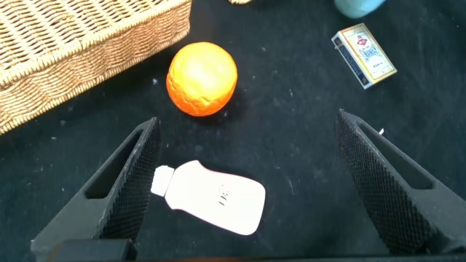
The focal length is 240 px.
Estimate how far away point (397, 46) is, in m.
0.415
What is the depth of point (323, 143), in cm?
31.0
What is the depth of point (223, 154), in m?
0.269
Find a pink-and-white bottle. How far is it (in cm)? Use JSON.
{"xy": [211, 196], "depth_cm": 22.2}
